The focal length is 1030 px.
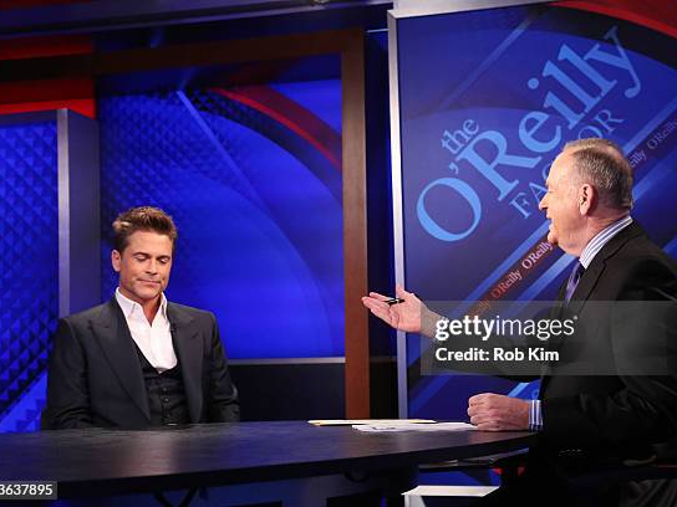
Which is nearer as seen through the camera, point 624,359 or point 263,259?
point 624,359

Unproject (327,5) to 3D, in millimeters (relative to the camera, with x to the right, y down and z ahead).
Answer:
(-42, -976, 4067)

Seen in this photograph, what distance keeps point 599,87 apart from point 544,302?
795mm

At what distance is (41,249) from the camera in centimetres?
428

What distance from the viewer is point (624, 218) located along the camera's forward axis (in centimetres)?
245

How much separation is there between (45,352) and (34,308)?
192 mm

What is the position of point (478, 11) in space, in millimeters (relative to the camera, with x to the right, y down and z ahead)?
(513, -887, 3783)

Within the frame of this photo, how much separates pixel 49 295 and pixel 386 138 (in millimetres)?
1531

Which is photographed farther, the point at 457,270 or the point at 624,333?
the point at 457,270

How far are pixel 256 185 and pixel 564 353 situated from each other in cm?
223

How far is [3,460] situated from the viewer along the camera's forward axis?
1.89 m

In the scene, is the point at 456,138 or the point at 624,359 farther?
the point at 456,138

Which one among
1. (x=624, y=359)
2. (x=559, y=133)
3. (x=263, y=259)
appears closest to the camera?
(x=624, y=359)

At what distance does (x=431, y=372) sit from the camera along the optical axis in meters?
3.78

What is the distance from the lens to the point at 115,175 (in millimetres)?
4505

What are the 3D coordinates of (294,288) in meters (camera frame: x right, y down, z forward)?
(-0.19, 0.15, 4.35)

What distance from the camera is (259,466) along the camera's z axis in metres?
1.64

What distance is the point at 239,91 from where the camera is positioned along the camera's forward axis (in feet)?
14.6

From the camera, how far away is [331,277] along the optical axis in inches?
170

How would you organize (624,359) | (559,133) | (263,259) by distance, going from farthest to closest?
(263,259) > (559,133) > (624,359)

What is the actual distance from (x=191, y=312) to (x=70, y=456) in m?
1.68

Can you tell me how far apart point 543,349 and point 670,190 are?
1.18 metres

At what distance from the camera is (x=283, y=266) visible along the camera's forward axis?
4.37 meters
